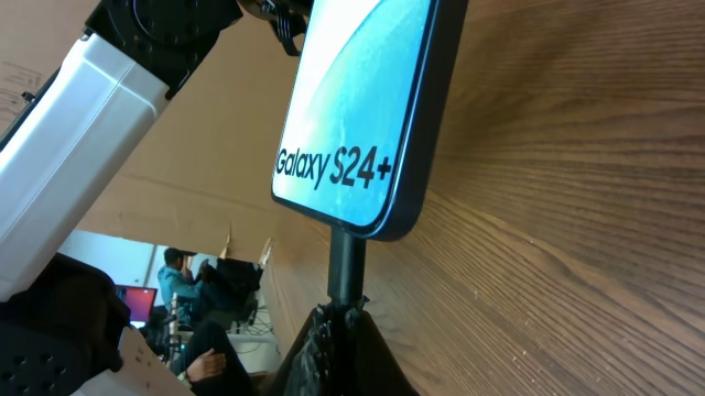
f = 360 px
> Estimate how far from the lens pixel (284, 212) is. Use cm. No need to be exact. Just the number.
88
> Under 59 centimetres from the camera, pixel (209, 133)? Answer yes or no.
No
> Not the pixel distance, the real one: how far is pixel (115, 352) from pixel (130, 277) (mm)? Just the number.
3392
